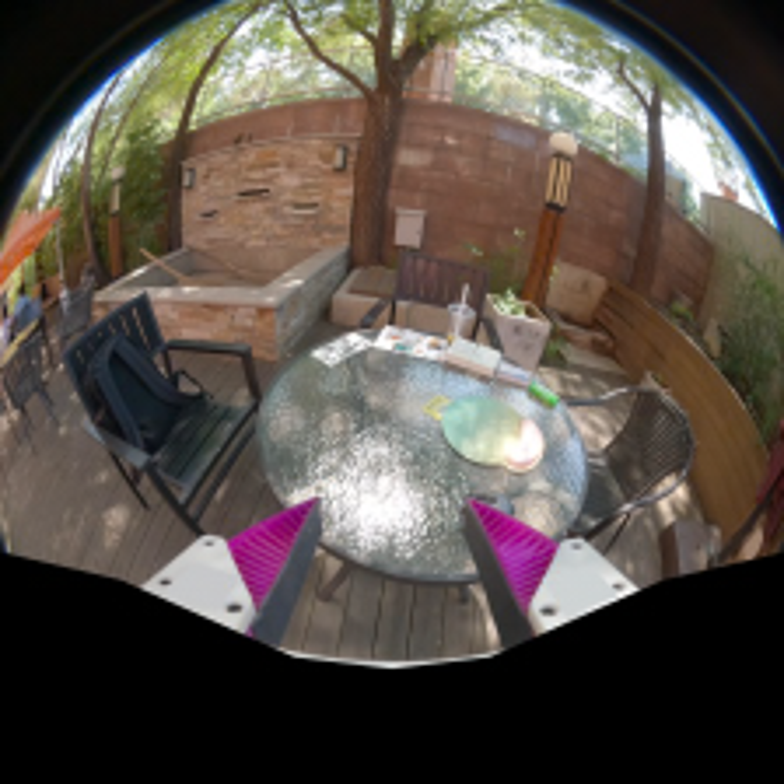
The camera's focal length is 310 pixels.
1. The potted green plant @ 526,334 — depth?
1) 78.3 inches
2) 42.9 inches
1
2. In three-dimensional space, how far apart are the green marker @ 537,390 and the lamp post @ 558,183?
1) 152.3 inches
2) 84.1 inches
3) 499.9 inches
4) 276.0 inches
2
